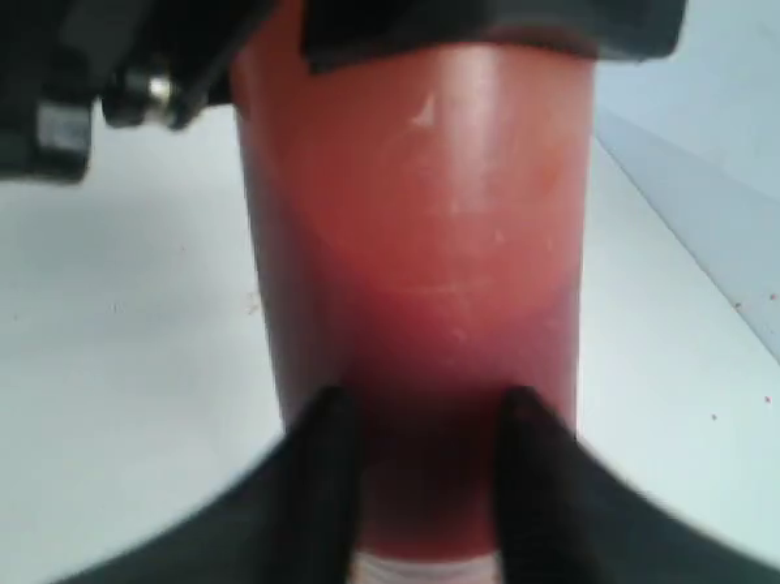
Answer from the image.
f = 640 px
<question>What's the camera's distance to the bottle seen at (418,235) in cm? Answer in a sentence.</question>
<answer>The bottle seen at (418,235) sits 9.6 cm from the camera.</answer>
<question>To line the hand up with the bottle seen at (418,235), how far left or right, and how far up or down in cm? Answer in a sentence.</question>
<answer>To center the bottle seen at (418,235) on the tool axis, the gripper moves 0.1 cm left and 4.7 cm up.</answer>
